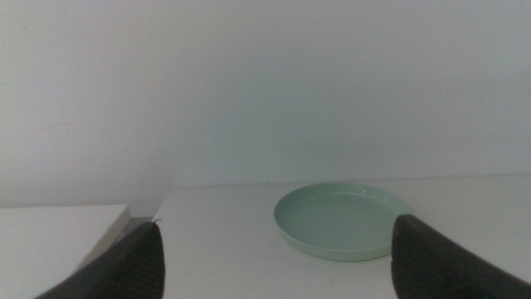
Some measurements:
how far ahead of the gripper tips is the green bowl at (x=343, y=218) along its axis ~0.348 m
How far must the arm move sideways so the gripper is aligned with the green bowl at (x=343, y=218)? 0.105 m to the right
